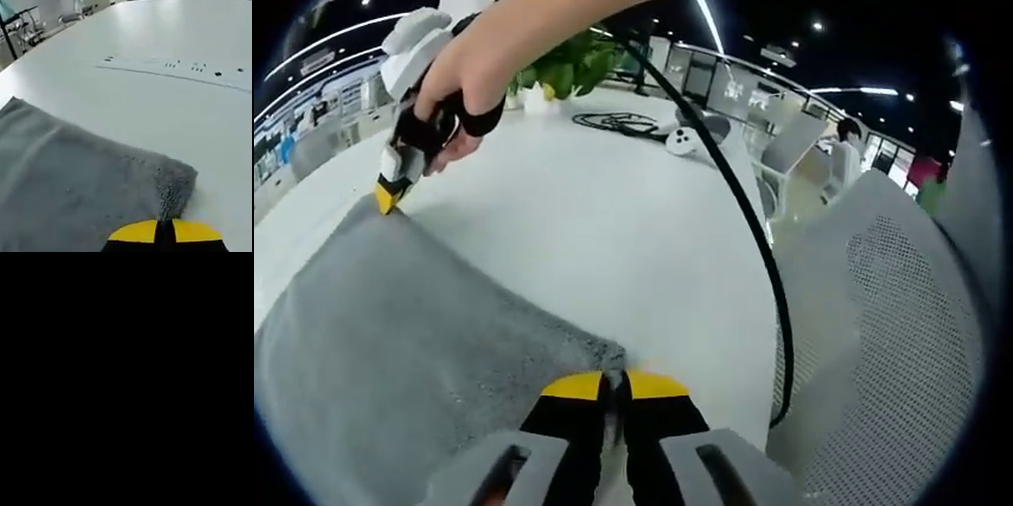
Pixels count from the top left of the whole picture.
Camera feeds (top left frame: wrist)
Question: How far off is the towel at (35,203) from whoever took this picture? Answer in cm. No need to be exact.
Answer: Around 17 cm.

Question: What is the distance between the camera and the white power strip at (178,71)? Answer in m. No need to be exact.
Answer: 0.27 m or so.

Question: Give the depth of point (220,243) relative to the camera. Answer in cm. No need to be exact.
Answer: Around 7 cm.

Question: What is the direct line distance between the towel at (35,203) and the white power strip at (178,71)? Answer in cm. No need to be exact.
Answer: Close to 24 cm.

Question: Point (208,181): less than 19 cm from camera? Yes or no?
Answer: Yes

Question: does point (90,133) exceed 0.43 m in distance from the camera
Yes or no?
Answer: No

